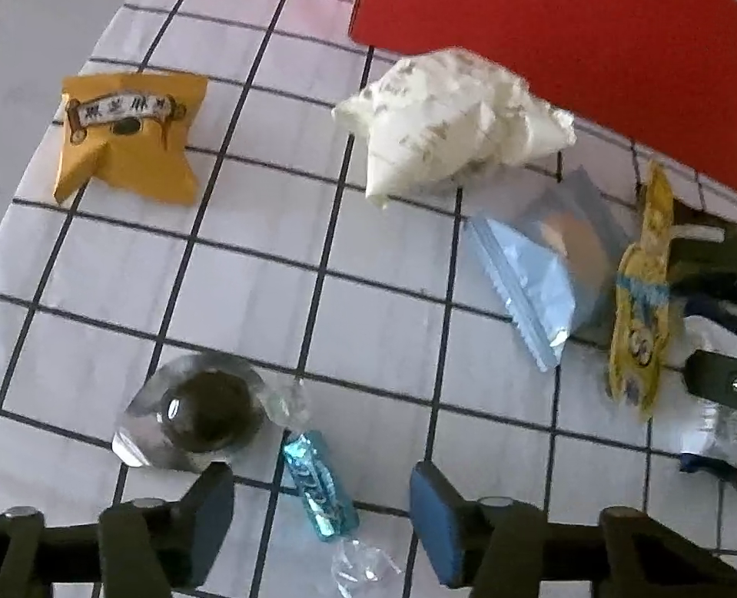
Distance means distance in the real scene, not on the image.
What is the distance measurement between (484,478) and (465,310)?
6.2cm

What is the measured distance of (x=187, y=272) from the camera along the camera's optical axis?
7.60 inches

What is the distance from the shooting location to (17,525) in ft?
0.253

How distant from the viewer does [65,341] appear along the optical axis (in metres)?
0.173

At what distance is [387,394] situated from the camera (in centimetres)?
19.3

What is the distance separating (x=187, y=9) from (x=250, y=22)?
1.26 inches

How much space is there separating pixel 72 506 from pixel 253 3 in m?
0.235

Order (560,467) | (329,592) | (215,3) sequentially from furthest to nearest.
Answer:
(215,3)
(560,467)
(329,592)

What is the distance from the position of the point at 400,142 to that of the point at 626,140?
15.4cm

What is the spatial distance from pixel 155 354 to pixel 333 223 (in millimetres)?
81

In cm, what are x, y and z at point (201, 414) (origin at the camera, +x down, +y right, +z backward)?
(3.4, -5.0, -16.5)

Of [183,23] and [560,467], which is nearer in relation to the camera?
[560,467]

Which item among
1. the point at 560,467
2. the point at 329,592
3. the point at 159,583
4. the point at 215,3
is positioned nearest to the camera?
the point at 159,583

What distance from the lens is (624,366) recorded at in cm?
19.6

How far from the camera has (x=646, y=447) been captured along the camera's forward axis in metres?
0.210

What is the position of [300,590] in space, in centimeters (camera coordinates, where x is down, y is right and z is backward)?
(9.0, -2.0, -16.1)

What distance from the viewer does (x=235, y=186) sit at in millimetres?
210

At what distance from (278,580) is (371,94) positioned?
181 millimetres

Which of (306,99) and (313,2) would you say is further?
(313,2)

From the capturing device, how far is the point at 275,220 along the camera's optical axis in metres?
0.208

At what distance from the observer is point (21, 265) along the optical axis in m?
0.179

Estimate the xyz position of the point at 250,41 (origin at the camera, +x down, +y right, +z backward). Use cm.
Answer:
(-11.9, -5.2, -24.1)
